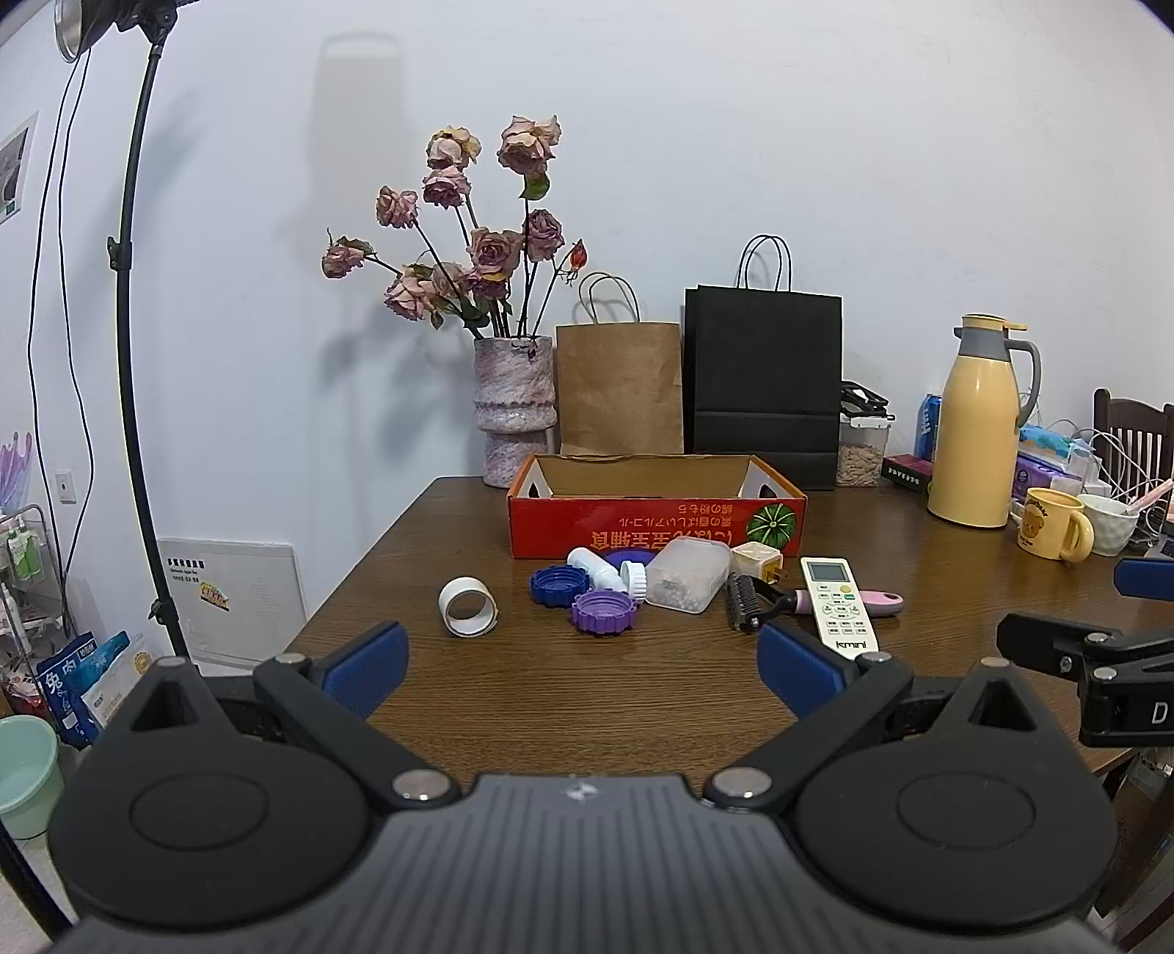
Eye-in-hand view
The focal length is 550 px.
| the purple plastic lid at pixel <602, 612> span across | 5.3cm |
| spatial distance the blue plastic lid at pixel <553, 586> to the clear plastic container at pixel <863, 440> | 65.2cm |
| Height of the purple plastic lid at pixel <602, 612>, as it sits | 2.3cm |
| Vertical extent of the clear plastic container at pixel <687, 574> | 4.3cm |
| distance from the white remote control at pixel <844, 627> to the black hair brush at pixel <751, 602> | 8.6cm |
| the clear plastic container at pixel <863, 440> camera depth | 86.1cm |
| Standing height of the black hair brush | 2.4cm |
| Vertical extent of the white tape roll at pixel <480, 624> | 4.3cm |
